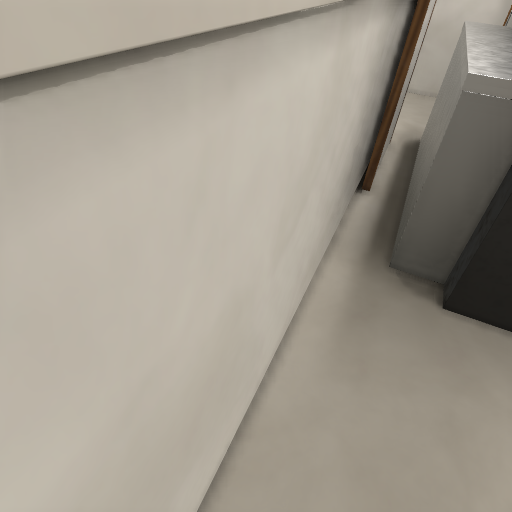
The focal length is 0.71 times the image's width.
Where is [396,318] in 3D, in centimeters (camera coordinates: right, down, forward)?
(51.7, 23.0, 135.0)

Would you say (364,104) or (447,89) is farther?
(447,89)

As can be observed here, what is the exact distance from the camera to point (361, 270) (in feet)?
5.068

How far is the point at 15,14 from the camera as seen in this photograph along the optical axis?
129mm

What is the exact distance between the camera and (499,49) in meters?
1.492

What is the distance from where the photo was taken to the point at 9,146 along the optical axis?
0.165 meters

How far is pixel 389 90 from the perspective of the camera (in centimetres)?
202.8

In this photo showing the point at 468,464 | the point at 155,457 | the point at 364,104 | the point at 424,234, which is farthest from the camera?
the point at 424,234

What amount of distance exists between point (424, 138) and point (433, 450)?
1933 mm

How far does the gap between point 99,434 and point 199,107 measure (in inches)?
11.54

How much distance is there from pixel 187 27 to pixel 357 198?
190.1cm

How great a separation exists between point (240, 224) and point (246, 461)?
0.718 meters

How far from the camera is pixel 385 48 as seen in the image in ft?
4.200

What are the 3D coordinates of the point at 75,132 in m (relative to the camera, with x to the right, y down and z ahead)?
(-0.096, -0.066, 0.196)

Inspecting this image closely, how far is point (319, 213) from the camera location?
1099 mm

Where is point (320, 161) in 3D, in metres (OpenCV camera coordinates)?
(0.150, -0.219, 0.851)

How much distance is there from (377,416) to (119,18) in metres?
1.127

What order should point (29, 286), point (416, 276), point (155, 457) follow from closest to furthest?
point (29, 286), point (155, 457), point (416, 276)

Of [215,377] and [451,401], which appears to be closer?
[215,377]

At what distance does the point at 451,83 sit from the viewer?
1667 mm

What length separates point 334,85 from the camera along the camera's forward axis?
73.1 cm

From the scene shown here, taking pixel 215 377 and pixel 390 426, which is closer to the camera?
pixel 215 377

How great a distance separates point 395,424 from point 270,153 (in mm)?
898
